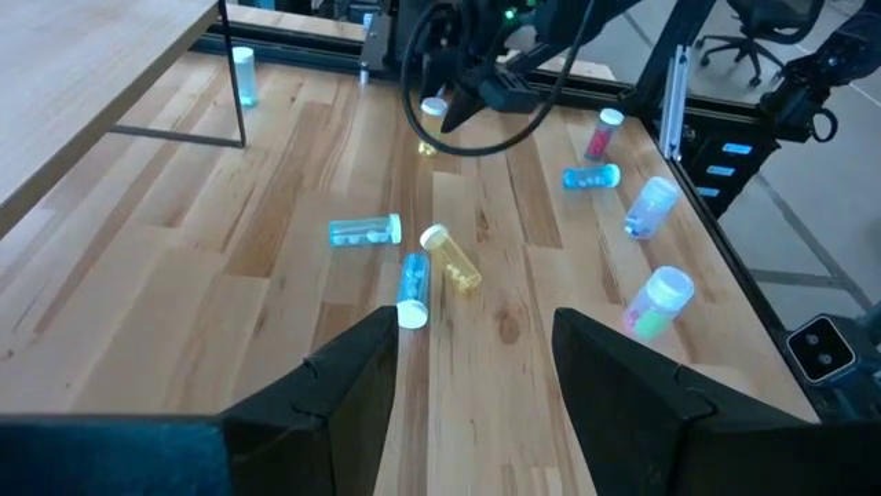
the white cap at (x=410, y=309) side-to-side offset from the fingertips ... 1.4in to the left
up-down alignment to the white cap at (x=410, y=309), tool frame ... 4.0in down
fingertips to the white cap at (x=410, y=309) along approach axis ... 8.2in
